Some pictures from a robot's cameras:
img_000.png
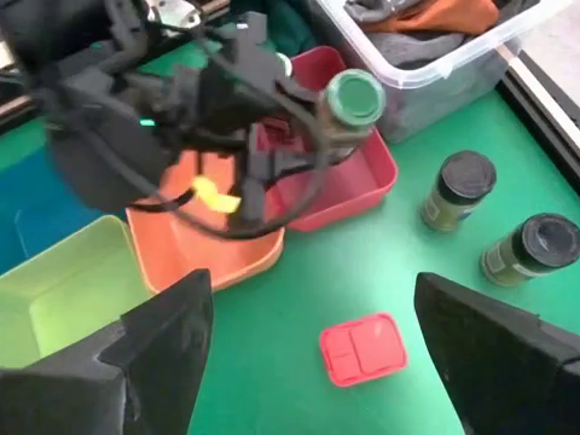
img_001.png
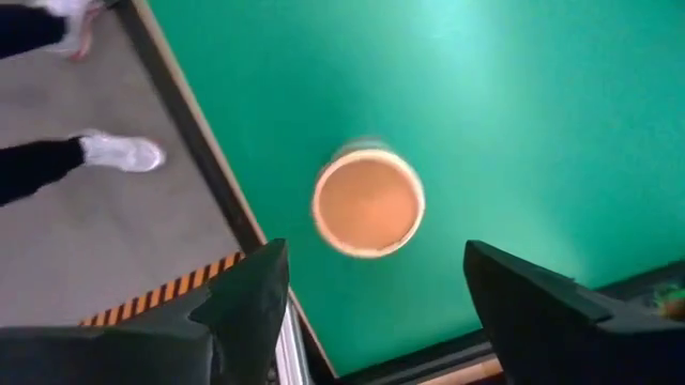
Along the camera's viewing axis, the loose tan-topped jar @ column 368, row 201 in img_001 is 18.6 centimetres out.
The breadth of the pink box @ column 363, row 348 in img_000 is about 4.7 centimetres.
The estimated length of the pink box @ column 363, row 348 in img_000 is 6.7 centimetres.
